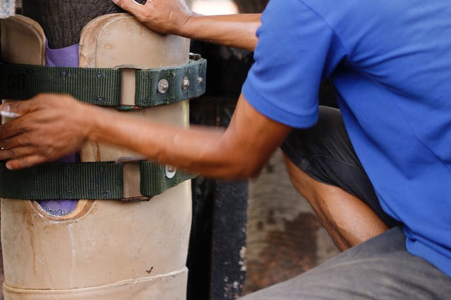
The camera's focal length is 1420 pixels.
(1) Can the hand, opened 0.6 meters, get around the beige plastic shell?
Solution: yes
